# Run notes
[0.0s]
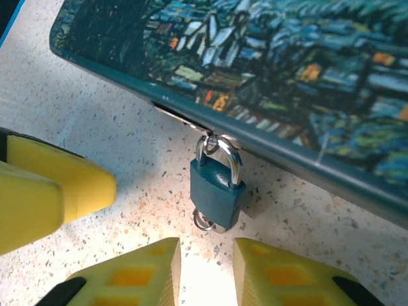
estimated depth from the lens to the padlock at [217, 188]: 9.5 cm.
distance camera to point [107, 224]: 17.1 cm.
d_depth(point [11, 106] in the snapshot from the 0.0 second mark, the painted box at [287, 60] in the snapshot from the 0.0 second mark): 27.2 cm.
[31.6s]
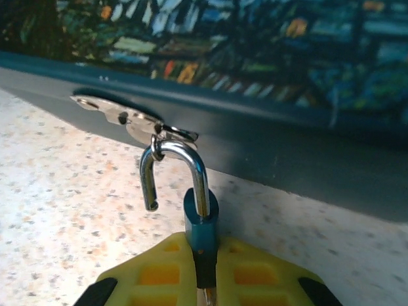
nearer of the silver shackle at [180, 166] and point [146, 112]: Point [146, 112].
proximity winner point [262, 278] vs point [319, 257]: Point [262, 278].
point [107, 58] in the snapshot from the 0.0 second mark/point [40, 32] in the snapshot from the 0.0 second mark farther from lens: Point [40, 32] in the snapshot from the 0.0 second mark.
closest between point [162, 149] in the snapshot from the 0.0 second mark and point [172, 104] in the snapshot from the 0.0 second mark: Point [172, 104] in the snapshot from the 0.0 second mark.
